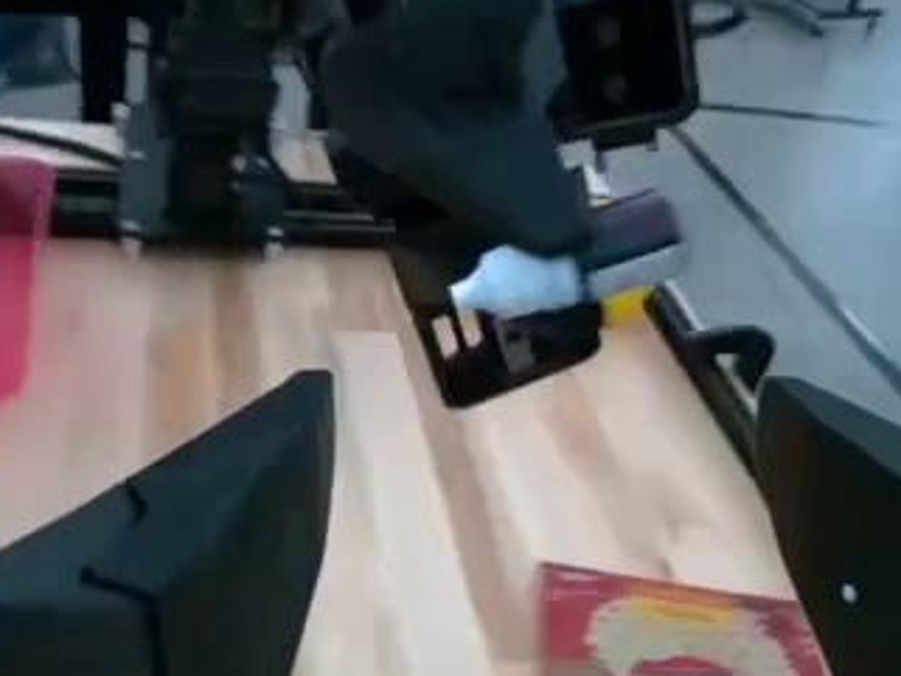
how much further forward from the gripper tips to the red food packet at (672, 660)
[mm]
282 mm.
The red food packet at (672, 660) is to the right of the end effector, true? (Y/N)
Y.
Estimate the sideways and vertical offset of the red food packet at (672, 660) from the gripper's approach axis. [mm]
Right by 98 mm; down by 315 mm.
